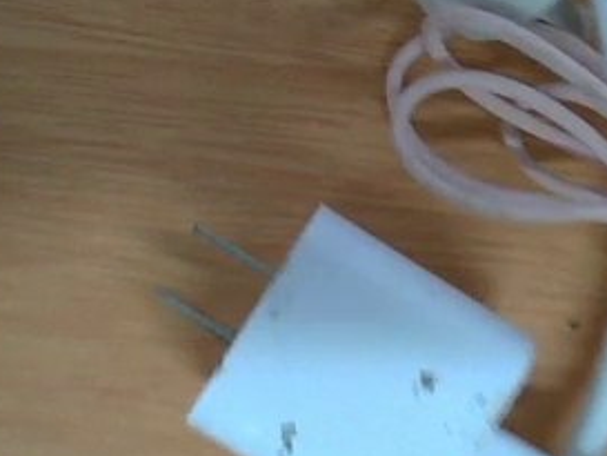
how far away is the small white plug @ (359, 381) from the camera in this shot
The depth is 13.5 cm.

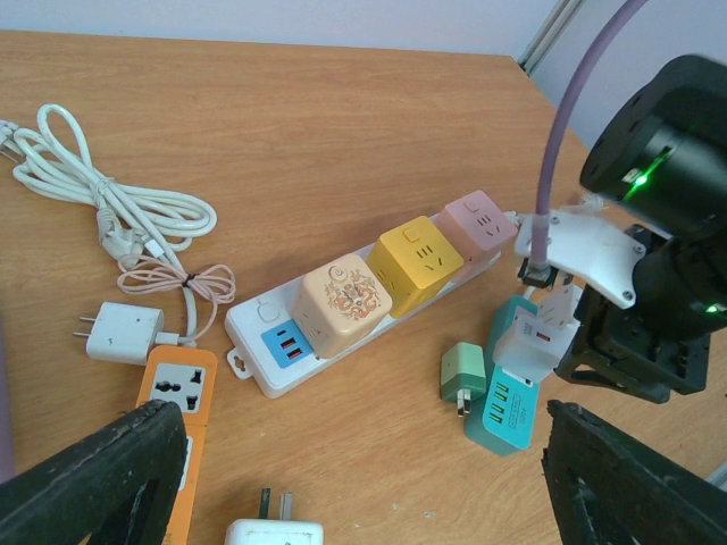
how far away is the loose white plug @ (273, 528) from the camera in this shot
The depth is 26.5 cm.

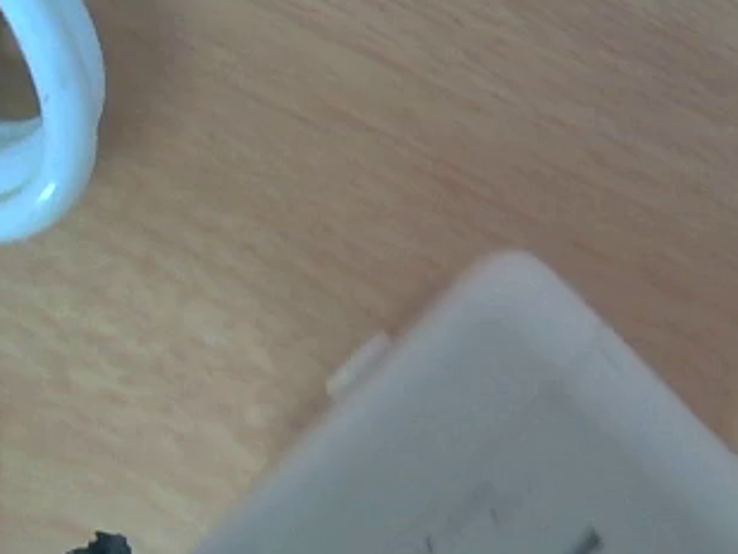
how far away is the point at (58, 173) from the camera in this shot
The depth is 14.2 cm.

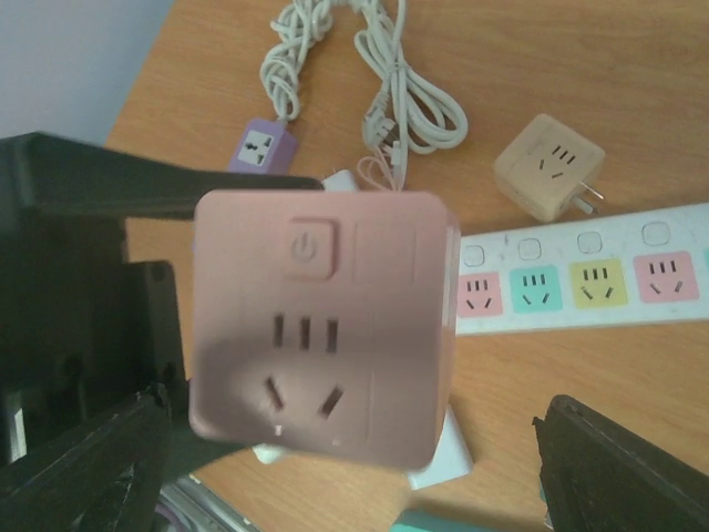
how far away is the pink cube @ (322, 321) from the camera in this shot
The depth is 9.2 cm.

